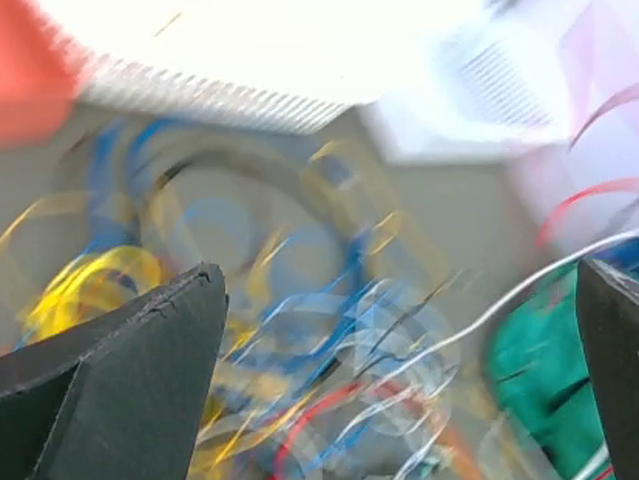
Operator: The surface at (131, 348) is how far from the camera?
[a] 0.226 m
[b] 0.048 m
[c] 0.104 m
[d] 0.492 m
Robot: c
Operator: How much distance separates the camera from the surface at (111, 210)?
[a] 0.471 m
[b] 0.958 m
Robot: a
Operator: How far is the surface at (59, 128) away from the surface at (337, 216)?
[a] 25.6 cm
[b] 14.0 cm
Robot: a
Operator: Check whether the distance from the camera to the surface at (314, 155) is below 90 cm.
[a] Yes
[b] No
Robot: a
